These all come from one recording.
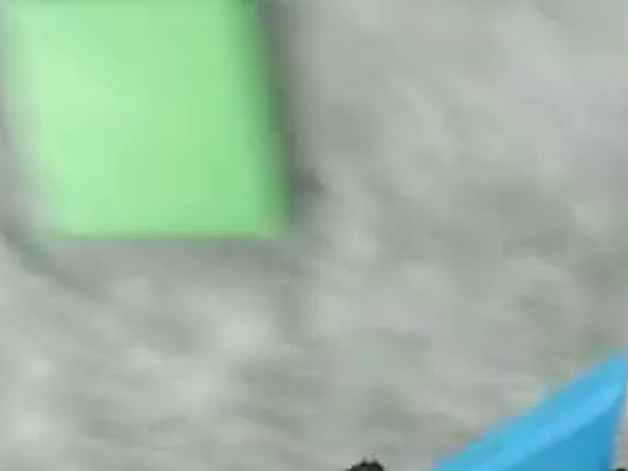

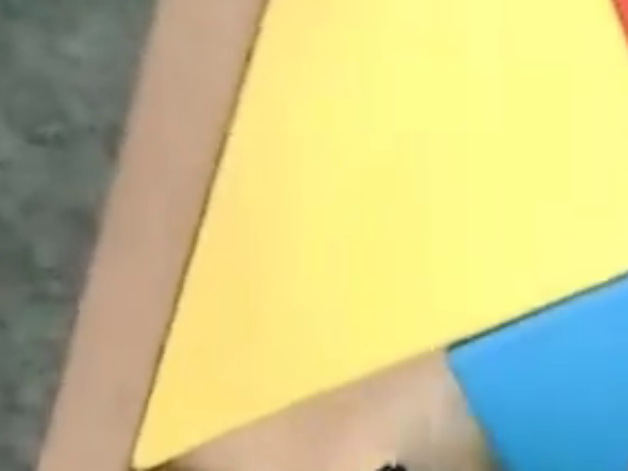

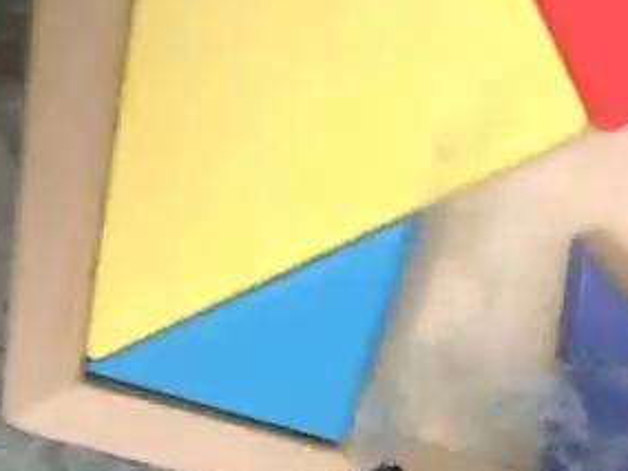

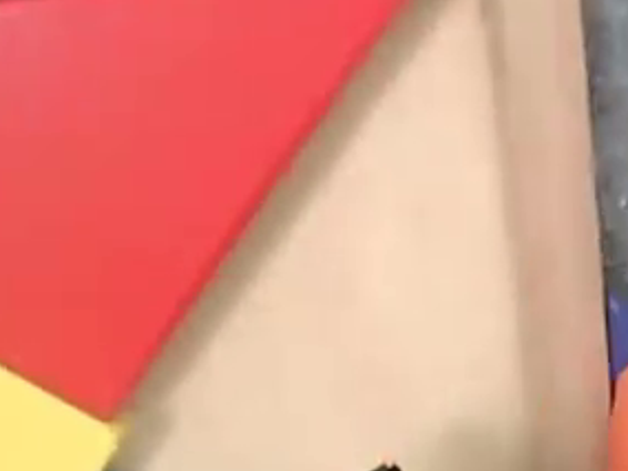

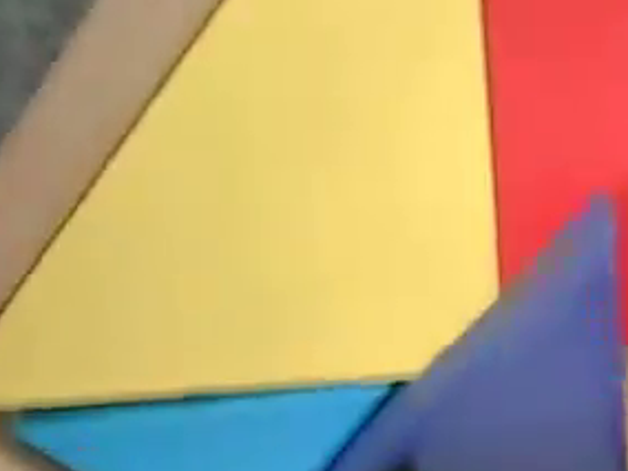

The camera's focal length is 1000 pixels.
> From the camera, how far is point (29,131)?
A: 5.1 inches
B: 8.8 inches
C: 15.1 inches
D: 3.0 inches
A
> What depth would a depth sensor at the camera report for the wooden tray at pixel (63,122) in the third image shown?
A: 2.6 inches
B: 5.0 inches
B
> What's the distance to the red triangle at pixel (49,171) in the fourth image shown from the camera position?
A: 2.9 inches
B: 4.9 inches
B
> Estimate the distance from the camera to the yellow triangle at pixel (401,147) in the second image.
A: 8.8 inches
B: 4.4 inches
B
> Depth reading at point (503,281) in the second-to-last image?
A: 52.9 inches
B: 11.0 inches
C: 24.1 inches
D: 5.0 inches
D
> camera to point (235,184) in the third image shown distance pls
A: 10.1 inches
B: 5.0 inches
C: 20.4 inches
B
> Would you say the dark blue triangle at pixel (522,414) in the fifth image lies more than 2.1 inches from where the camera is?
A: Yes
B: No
A
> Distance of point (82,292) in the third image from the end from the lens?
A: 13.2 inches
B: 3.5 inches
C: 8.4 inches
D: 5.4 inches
D
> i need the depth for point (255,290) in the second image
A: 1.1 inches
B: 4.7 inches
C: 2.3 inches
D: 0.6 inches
B
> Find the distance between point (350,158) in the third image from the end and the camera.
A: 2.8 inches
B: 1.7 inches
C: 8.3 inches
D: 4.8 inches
D
